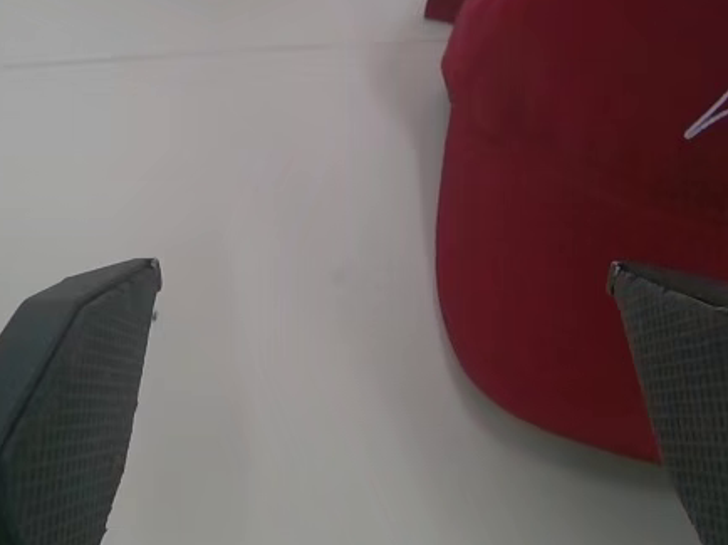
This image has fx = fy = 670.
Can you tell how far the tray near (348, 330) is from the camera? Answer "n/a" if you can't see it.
n/a

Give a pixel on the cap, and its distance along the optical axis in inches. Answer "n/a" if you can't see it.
(644, 148), 8.0 inches

